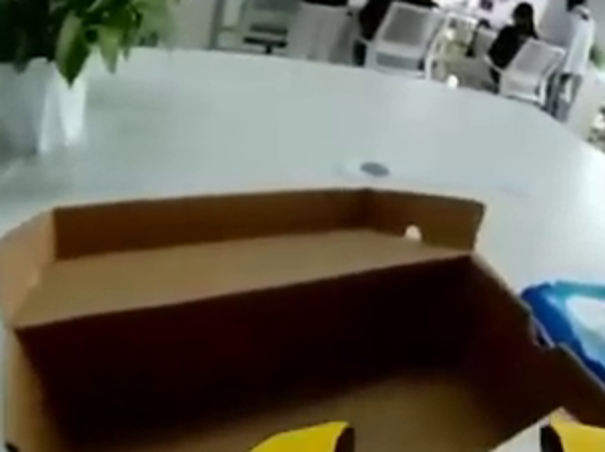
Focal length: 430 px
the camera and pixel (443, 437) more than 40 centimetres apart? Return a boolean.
false
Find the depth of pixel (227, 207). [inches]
about 14.0 inches
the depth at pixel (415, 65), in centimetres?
about 272.8 centimetres
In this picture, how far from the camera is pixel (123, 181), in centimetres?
about 45.7 centimetres
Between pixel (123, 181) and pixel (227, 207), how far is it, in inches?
about 7.2 inches
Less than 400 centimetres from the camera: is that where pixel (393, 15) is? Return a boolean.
true
